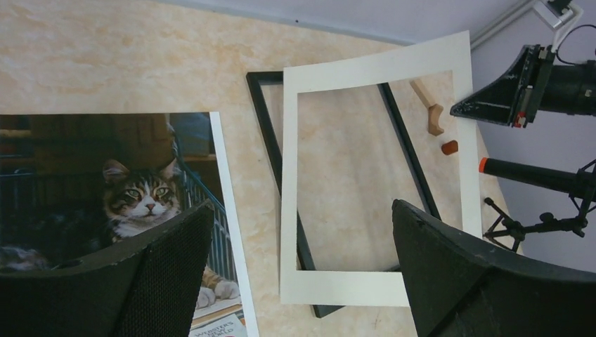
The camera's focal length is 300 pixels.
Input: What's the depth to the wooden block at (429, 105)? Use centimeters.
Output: Approx. 76.4 cm.
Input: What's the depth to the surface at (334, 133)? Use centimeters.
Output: Approx. 61.3 cm.
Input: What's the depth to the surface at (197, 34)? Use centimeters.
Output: Approx. 55.2 cm.
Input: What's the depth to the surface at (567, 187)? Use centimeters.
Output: Approx. 50.9 cm.
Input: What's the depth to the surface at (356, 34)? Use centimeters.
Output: Approx. 74.3 cm.
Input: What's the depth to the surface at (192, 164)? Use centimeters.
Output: Approx. 47.3 cm.
